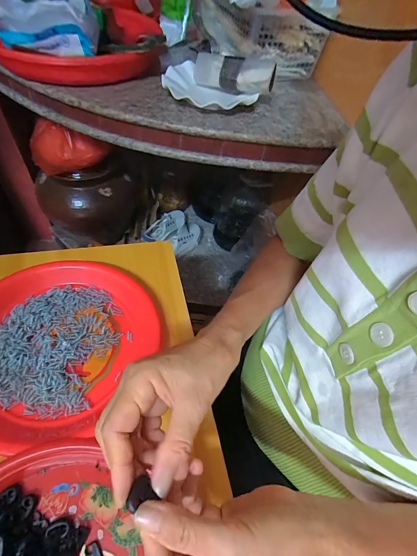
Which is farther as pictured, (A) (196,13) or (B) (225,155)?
(A) (196,13)

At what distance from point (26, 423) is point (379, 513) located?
0.324 metres

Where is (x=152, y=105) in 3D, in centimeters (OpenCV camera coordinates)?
(-10.1, -29.6, 51.3)

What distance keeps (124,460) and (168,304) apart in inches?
9.63

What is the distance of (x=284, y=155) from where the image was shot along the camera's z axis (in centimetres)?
54.0

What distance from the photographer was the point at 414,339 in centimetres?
19.2

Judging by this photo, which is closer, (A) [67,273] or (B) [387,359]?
(B) [387,359]

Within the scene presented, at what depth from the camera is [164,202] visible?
3.512 feet

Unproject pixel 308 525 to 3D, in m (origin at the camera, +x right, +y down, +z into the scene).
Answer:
(0.065, 0.161, 0.171)

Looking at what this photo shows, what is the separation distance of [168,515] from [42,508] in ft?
0.501

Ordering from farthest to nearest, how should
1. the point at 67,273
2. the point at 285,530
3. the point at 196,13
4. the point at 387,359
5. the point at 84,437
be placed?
the point at 196,13
the point at 67,273
the point at 84,437
the point at 387,359
the point at 285,530

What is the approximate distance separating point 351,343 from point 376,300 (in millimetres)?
43

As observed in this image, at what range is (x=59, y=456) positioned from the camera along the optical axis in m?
0.238

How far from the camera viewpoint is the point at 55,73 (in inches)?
19.99

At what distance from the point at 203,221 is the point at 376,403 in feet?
3.221

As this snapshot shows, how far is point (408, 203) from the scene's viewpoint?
202 millimetres

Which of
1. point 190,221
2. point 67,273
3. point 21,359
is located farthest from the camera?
point 190,221

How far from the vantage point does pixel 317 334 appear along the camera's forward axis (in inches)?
10.94

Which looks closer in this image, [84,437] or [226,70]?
[84,437]

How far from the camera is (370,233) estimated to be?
21.4cm

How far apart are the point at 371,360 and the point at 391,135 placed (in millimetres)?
169

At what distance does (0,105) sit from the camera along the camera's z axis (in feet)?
2.277

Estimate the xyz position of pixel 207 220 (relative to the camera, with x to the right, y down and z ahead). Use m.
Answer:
(-0.009, -0.225, 1.162)
